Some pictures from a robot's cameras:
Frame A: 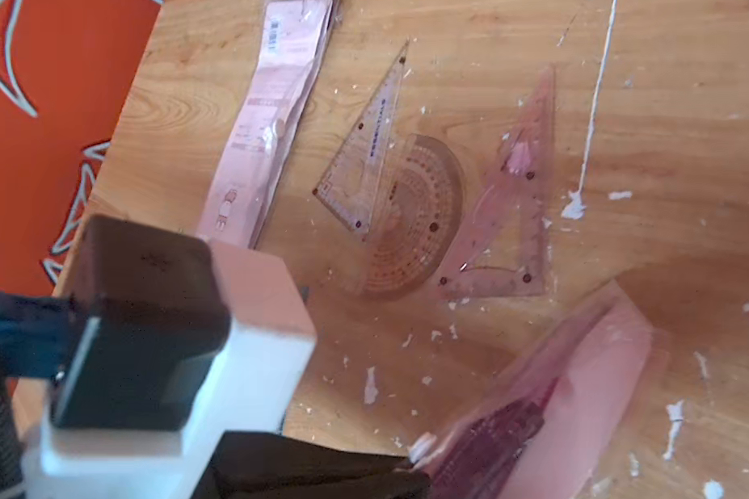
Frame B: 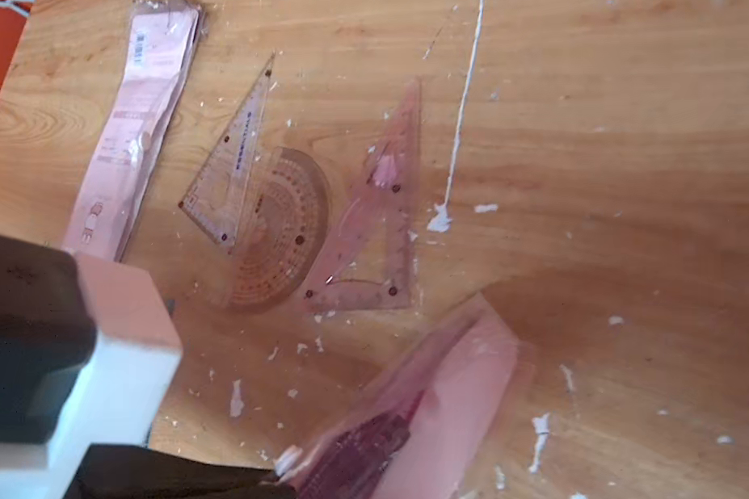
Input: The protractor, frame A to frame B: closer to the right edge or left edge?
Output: Left edge.
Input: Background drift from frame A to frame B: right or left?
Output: Left.
